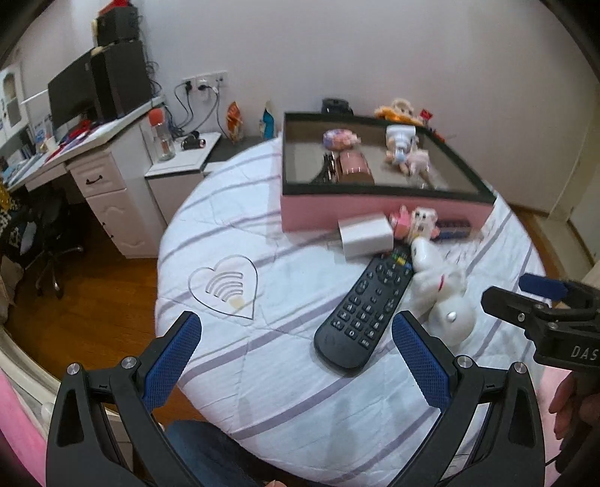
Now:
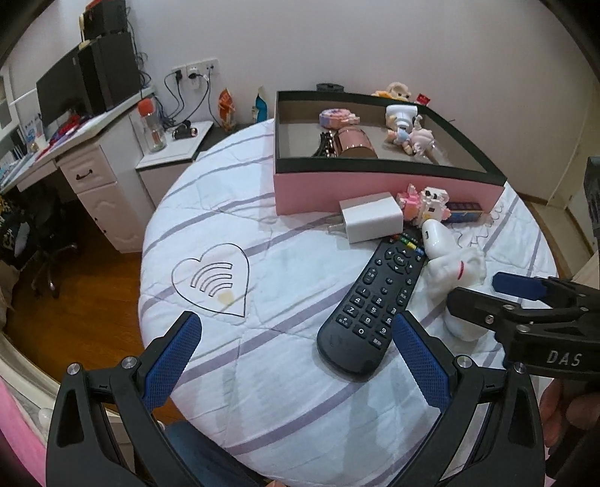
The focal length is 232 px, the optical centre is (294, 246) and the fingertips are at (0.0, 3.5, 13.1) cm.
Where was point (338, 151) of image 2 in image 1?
[339, 174]
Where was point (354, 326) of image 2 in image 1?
[346, 328]
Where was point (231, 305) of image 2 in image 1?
[241, 309]
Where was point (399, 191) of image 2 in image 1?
[392, 212]
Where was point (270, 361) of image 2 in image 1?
[273, 357]
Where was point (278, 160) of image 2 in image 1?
[285, 184]
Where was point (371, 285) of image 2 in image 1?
[362, 295]
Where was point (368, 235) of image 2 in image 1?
[361, 251]
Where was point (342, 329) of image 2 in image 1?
[336, 331]
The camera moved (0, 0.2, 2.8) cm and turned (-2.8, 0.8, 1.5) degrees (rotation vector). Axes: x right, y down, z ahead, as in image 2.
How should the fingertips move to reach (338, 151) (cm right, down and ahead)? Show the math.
Same point in image 1: (339, 174)
Lens distortion: small
Without the rotation = (339, 174) rotated by (2.8, -0.8, -1.5) degrees = (334, 160)
Disparity in y = 160 - 151 = 9 px, too small to triangulate
Estimated depth ~ 23.1 cm
Right of the camera ~ 4.7 cm
Down from the camera ~ -10.2 cm
From the fingertips = (right, down, depth) - fingertips = (4.7, -10.2, 23.1) - (0.0, 3.5, 13.1) = (4.7, -13.7, 10.0) cm
If I closed now, would that point be between the fingertips? no
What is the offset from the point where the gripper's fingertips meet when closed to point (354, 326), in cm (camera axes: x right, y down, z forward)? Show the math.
Same point in image 1: (346, 328)
Lens distortion: too large to triangulate
Estimated depth ~ 13.7 cm
Right of the camera ~ 3.8 cm
Down from the camera ~ 5.1 cm
From the fingertips = (right, down, depth) - fingertips = (3.8, 5.1, 13.7) - (0.0, 3.5, 13.1) = (3.8, 1.6, 0.6) cm
If I closed now, would that point be between the fingertips? maybe
